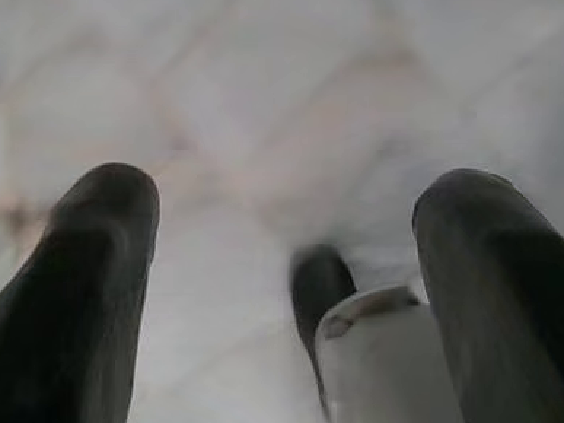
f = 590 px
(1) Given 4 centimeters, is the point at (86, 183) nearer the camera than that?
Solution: no
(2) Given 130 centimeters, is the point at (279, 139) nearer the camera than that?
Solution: yes
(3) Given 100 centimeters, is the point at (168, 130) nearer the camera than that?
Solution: yes
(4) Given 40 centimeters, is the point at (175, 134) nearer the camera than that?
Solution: no
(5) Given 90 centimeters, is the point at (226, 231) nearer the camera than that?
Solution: yes
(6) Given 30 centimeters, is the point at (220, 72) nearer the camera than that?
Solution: no
